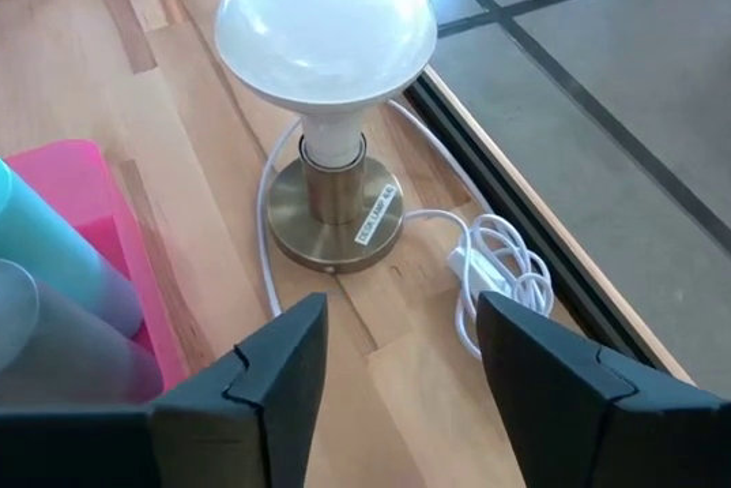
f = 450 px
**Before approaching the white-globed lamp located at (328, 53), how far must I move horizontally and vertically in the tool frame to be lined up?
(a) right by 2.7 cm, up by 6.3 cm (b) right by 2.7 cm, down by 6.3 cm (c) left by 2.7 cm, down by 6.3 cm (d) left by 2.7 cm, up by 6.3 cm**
(d) left by 2.7 cm, up by 6.3 cm

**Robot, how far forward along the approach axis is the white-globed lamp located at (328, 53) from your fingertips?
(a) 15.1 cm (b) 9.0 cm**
(b) 9.0 cm

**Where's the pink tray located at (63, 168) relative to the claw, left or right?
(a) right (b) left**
(b) left

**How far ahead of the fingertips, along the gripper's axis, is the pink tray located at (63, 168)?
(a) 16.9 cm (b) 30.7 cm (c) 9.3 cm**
(a) 16.9 cm

